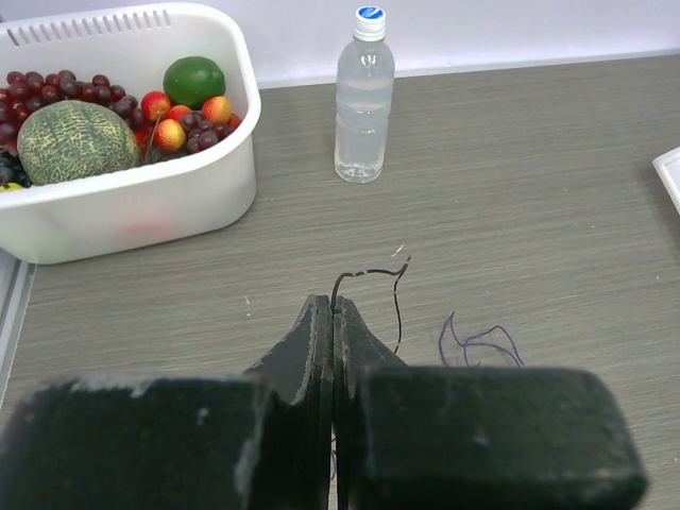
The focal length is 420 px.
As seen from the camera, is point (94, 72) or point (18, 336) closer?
point (18, 336)

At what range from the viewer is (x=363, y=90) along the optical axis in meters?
0.44

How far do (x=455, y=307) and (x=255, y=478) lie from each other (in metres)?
0.46

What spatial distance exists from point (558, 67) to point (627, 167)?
23.1 cm

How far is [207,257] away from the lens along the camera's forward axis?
19.32 inches

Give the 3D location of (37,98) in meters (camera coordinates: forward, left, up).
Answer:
(0.487, 0.359, 0.188)

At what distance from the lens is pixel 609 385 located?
42.1cm

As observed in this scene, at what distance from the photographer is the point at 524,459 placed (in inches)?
1.18

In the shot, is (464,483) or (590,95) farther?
(590,95)

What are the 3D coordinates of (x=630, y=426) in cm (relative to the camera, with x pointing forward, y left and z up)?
(40.1, -28.1, -16.5)

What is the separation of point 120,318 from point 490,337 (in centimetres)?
40.0

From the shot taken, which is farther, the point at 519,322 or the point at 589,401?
the point at 519,322

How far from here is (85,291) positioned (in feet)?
1.52

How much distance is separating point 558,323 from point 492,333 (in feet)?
0.25

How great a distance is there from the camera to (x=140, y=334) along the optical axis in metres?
0.44

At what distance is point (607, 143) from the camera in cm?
60.4

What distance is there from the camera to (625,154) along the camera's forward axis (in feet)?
1.95

